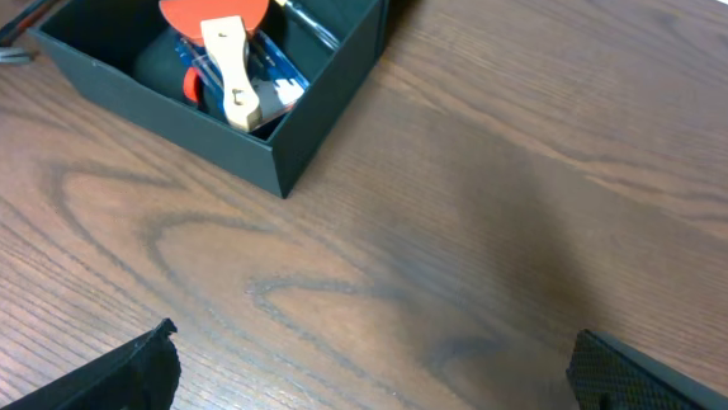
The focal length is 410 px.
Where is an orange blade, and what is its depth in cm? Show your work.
Position in the image: (187, 10)
Edge pixels: (170, 24), (265, 10)
Span in the image = sqrt((265 - 170)**2 + (24 - 10)**2) = 96 px
Real span ~ 7.9 cm
Depth = focal length * real span / span in the image = 410 * 7.9 / 96 = 33.7 cm
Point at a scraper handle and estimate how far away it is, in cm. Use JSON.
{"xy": [223, 29], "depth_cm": 33.5}
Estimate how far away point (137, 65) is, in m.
0.37
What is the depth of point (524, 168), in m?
0.38
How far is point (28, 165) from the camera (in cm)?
32.8
